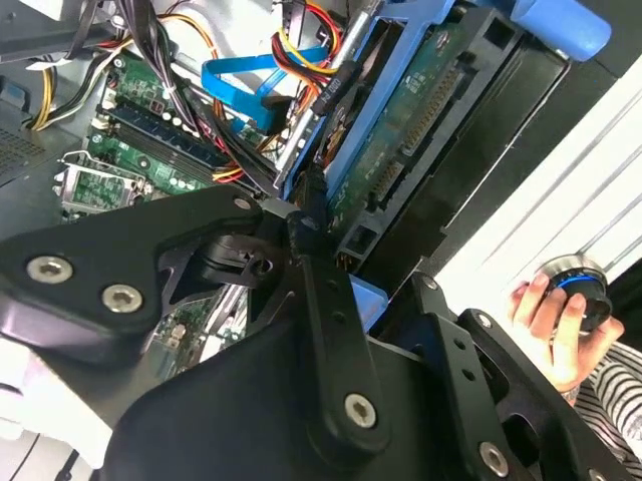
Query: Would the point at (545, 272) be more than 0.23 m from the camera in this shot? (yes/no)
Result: Yes.
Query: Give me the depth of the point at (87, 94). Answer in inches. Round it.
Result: Around 13 in.
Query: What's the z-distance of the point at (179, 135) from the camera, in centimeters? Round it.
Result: Around 33 cm.
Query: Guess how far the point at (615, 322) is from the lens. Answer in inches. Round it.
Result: Around 16 in.
